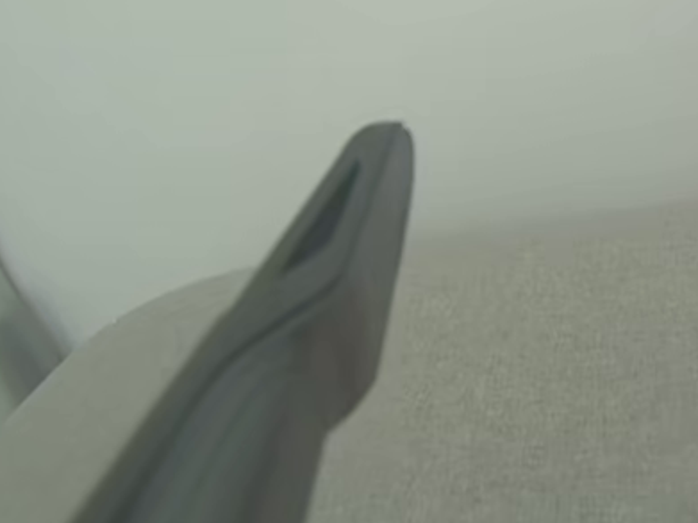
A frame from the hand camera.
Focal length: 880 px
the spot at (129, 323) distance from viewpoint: 55 centimetres
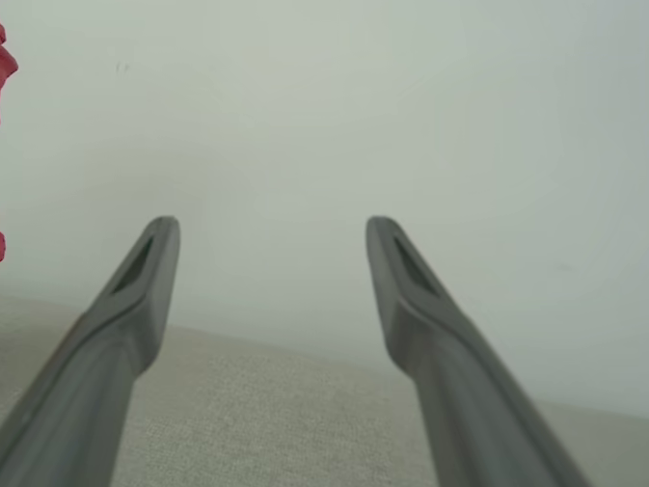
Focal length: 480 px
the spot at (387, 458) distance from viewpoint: 34 centimetres
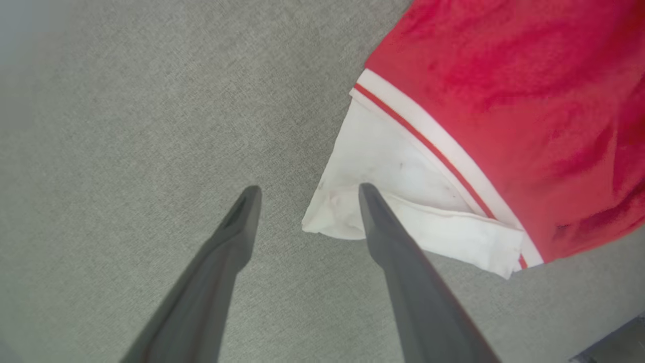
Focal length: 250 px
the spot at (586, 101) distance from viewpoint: 13 centimetres
